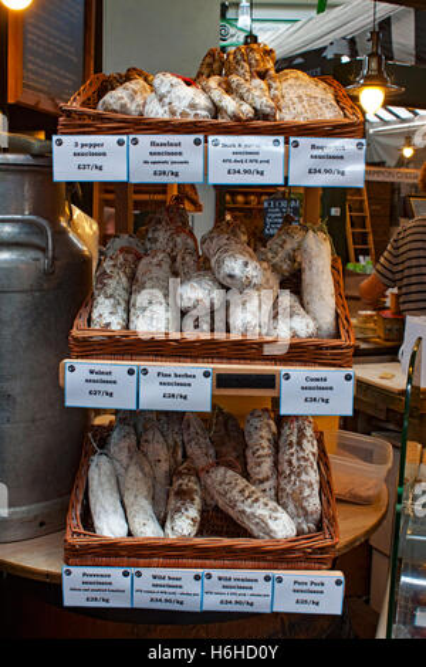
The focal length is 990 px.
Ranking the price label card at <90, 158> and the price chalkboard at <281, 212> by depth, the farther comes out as the price chalkboard.
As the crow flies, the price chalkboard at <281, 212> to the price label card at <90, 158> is 142 centimeters.
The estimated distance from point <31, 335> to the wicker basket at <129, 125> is 35 centimeters.
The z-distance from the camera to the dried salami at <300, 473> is 148 centimeters.
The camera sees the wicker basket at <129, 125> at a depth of 139 centimeters.
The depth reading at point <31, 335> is 149 centimeters.
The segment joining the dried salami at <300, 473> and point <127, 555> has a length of 29 centimeters.
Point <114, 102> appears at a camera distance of 142 centimeters.
